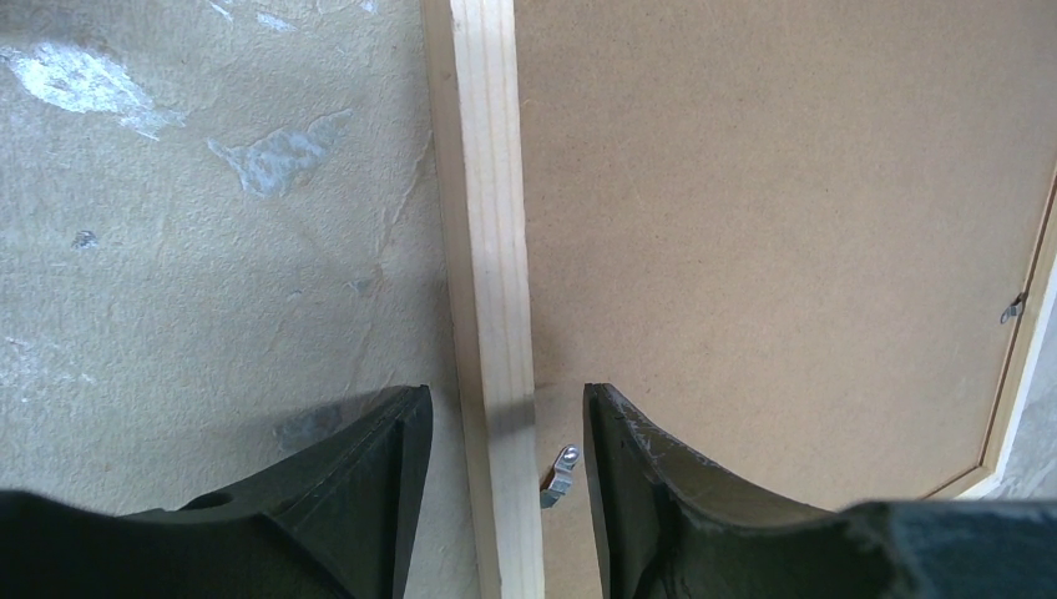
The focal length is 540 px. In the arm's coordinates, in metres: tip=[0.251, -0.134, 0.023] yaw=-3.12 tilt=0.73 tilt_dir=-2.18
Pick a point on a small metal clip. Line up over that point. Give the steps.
Small metal clip: at (556, 486)
Where the gripper would land: (506, 394)
Offset right in the image: about 0.023 m
Offset up in the image: about -0.043 m
Image right, in the arm's axes = (cos(yaw), sin(yaw)) = (cos(-3.12), sin(-3.12)) = (-1.000, -0.022)
Image up, in the arm's axes = (-sin(yaw), cos(yaw)) = (0.022, -1.000)
Move = offset right * image right + offset up * image up = 0.023 * (-1.000, -0.022) + (-0.043) * (0.022, -1.000) = (-0.024, 0.042) m
New position = tip + move = (0.251, -0.134) + (-0.024, 0.042) = (0.227, -0.092) m
Distance to move = sqrt((-0.024)^2 + 0.042^2) = 0.048 m
Lined up already (within 0.02 m)? 0.048 >= 0.02, so no
